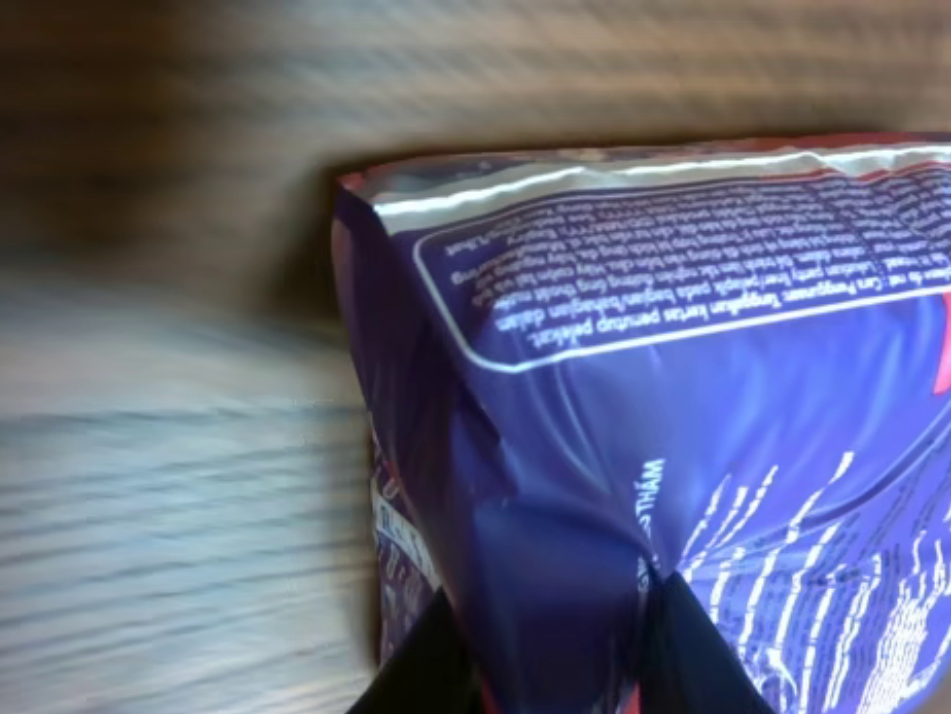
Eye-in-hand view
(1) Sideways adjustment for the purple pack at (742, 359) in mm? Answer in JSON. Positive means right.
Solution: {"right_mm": 23}
